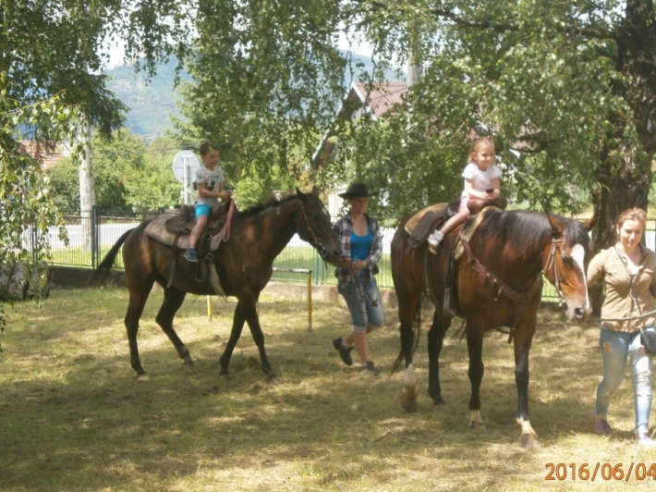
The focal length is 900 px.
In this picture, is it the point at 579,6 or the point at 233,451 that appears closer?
the point at 233,451

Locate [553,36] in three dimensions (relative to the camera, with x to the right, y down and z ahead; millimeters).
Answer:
(2626, -2433, 10442)

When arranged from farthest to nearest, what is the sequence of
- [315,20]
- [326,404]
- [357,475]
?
[315,20] → [326,404] → [357,475]

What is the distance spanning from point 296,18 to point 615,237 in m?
5.63

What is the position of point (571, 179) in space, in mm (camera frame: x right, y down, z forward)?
(2947, -799, 10858)

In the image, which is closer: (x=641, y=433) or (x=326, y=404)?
(x=641, y=433)

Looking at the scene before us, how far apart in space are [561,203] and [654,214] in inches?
1140

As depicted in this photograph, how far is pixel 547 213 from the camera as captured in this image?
20.8 ft

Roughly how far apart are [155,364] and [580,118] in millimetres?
5842

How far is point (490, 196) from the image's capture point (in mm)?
7664

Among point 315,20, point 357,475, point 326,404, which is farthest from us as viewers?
point 315,20

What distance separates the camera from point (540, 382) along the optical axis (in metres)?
9.59

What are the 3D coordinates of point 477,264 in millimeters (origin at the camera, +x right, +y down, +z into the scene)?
(1180, 150, 7095)

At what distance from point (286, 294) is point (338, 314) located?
295 cm

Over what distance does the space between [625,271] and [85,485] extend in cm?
411

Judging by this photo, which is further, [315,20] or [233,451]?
[315,20]

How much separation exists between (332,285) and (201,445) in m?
10.6

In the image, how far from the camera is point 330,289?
17.1m

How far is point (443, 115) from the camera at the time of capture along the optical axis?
1115cm

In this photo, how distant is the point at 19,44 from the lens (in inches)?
285

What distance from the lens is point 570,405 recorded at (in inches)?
330

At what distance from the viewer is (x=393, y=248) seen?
8.97 metres

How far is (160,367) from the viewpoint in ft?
35.3
